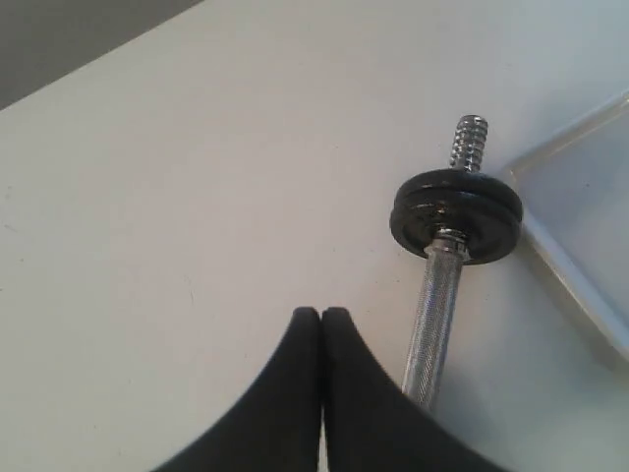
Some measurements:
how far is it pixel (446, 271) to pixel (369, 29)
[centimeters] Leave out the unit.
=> 30.5
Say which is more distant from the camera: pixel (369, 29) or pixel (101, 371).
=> pixel (369, 29)
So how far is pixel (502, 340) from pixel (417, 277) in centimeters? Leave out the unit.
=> 7.9
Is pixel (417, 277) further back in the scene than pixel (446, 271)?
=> Yes
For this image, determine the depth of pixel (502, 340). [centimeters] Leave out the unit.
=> 37.5
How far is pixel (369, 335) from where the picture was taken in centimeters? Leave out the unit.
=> 39.3
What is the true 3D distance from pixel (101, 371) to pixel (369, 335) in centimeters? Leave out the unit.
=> 23.2
